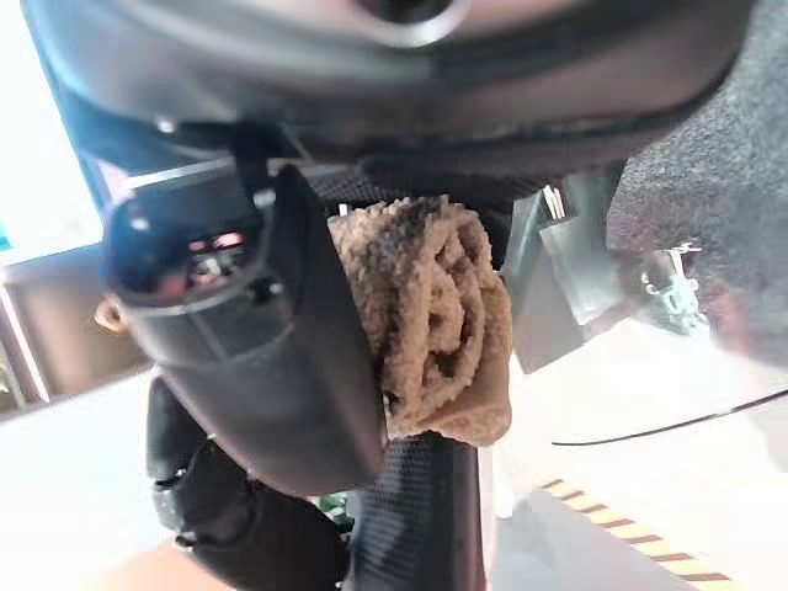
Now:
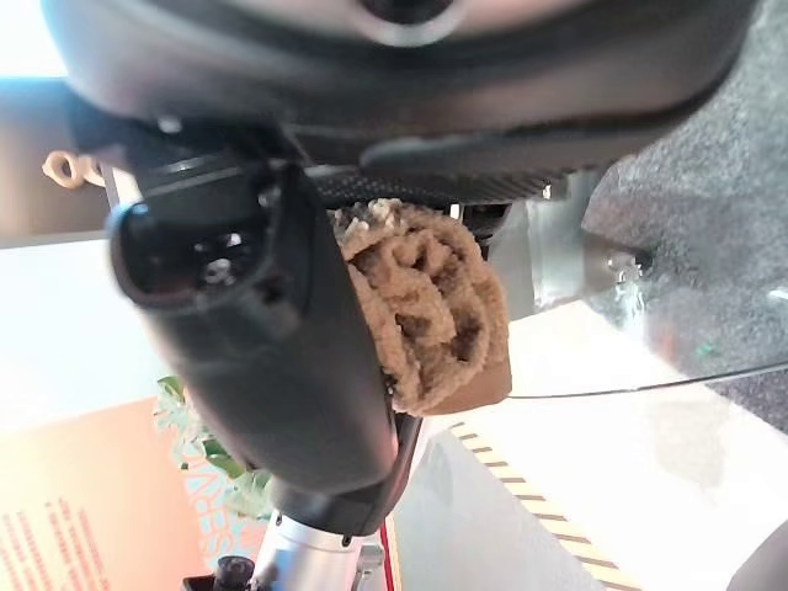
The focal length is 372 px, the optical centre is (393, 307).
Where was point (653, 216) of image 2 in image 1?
[676, 214]
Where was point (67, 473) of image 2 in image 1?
out of view
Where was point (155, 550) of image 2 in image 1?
out of view
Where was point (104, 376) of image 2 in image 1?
hidden
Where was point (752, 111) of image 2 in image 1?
[742, 91]
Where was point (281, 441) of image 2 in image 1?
on the gripper
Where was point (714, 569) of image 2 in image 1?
out of view
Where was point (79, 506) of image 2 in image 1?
out of view
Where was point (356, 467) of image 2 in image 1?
on the gripper
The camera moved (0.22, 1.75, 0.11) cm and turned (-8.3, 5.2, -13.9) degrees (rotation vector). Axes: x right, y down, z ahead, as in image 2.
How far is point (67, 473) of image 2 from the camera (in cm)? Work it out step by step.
Same point in image 1: out of view, so can't triangulate
Depth by eye ≈ 98.3 cm
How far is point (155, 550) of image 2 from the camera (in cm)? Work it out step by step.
Same point in image 1: out of view, so can't triangulate
Depth by eye ≈ 110.0 cm
